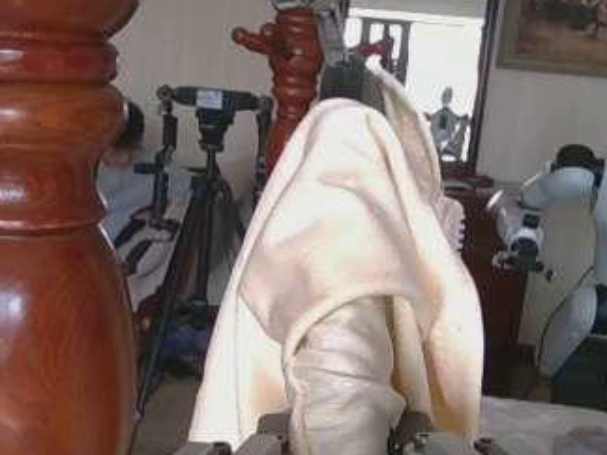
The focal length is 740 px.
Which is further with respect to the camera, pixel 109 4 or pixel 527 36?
pixel 527 36

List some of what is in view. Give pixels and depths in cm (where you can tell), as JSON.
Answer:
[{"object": "red wooden coat stand", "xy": [25, 270], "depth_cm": 26.9}, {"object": "shirt", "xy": [343, 251]}]

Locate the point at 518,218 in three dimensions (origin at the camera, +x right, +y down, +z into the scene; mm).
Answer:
(572, -24, 1974)

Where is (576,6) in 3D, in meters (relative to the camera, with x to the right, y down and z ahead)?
(1.193, -0.965, 3.268)

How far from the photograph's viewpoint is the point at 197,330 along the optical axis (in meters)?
3.370

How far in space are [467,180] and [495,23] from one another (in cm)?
70.0

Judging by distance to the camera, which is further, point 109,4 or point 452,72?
point 452,72

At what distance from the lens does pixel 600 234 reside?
6.419 feet

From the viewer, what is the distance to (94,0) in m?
0.256

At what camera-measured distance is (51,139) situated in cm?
26.1

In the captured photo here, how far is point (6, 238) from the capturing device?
0.270m

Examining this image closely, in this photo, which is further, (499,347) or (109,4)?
(499,347)

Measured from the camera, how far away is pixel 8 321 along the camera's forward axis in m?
0.265

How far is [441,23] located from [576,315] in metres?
1.720

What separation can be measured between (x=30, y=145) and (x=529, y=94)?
3.363 meters

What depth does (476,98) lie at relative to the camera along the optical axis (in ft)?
11.026

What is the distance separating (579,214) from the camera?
3.481 metres

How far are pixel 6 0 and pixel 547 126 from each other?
3.405 metres
